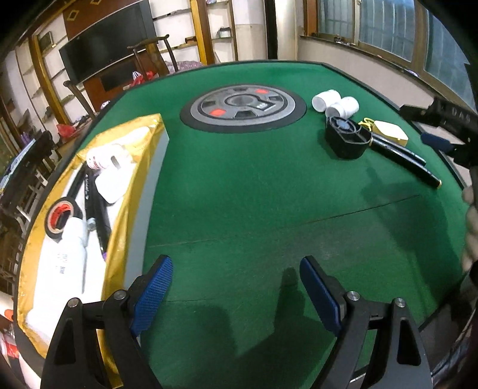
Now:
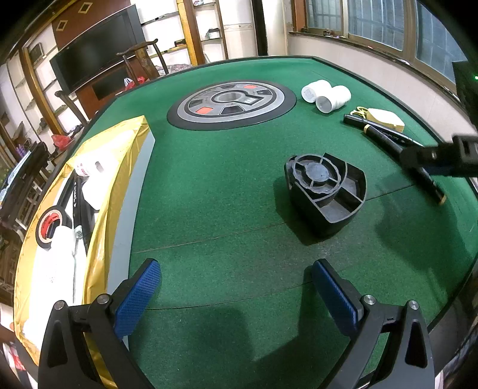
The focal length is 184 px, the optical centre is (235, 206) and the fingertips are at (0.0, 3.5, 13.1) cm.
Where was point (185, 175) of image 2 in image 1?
[199, 175]
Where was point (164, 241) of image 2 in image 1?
[179, 237]
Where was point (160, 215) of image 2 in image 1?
[175, 212]
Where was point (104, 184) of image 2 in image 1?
[121, 179]
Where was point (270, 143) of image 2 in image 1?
[281, 150]
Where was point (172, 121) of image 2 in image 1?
[185, 120]
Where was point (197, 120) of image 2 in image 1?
[211, 122]
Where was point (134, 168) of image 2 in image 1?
[150, 165]
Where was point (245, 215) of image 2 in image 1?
[257, 217]
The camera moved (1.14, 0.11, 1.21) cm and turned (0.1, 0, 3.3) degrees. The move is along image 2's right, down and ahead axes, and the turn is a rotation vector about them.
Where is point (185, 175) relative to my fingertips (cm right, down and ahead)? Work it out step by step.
Same point in image 1: (199, 175)
Lens distortion: too large to triangulate
Depth by eye ≈ 18.0 cm
Right of the camera ≈ -5.1 cm
Down from the camera ≈ -3.2 cm
From the fingertips = (right, down, depth) − fingertips = (-5.1, -3.2, 18.0) − (0.0, 3.5, 13.1) = (-5.1, -6.7, 4.9) cm
Between the fingers? no
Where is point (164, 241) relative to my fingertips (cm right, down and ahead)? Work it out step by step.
Same point in image 1: (179, 237)
Lens distortion: too large to triangulate
Depth by eye ≈ 13.8 cm
Right of the camera ≈ -5.7 cm
Down from the camera ≈ 2.8 cm
From the fingertips = (right, down, depth) − fingertips = (-5.7, 2.8, 13.8) − (0.0, 3.5, 13.1) = (-5.7, -0.7, 0.7) cm
Between the fingers? no
